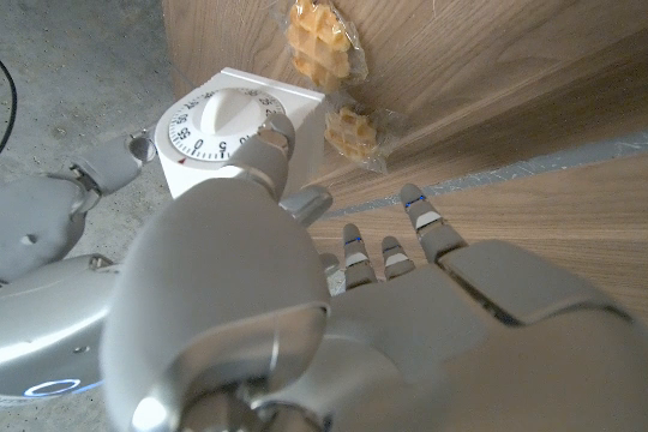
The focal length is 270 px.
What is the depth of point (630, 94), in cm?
18.6
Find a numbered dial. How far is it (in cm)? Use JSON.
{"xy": [214, 121], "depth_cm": 13.3}
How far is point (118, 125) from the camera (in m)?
0.84
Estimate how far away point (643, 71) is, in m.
0.17
